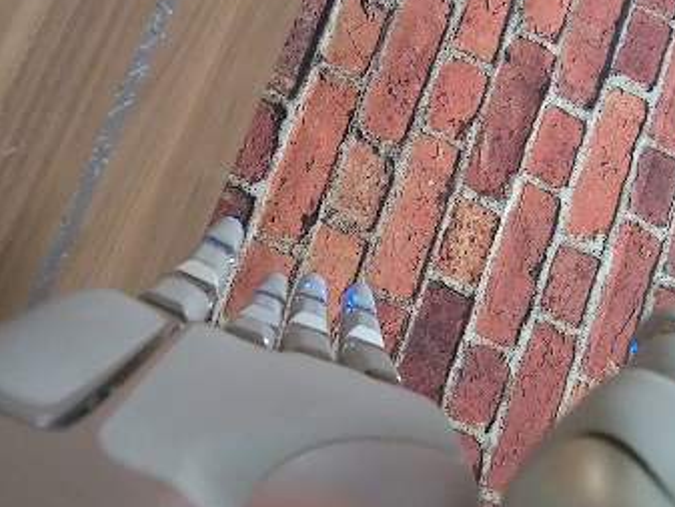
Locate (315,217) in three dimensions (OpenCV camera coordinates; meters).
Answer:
(-0.024, -0.038, 0.512)

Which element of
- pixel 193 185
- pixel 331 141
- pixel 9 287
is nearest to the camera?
pixel 9 287

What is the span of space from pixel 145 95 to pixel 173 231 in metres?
0.153

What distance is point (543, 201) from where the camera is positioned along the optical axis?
52.6 centimetres

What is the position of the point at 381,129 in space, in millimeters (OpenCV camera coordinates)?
(53, -135, 520)

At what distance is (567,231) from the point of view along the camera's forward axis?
0.526m

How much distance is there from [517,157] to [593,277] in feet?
0.534

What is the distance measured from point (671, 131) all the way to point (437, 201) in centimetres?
31.5

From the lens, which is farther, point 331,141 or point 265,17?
point 331,141

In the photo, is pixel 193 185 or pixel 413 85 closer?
pixel 193 185

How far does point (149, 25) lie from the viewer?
9.53 inches

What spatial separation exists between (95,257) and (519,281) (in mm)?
437

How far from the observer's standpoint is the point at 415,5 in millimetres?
531

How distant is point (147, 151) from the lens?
0.967ft

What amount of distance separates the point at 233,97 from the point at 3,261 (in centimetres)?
25.5

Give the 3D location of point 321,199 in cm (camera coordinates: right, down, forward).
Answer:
(-1.7, -5.8, 51.4)

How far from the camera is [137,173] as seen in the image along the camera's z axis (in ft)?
0.965

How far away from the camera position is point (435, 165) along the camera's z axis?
1.712 ft

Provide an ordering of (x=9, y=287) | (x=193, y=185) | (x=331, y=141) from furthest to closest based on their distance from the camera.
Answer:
1. (x=331, y=141)
2. (x=193, y=185)
3. (x=9, y=287)

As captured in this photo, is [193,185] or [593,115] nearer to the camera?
[193,185]

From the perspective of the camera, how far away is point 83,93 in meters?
0.212

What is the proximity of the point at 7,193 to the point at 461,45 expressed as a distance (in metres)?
0.492

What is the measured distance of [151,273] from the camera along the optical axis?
1.268 feet
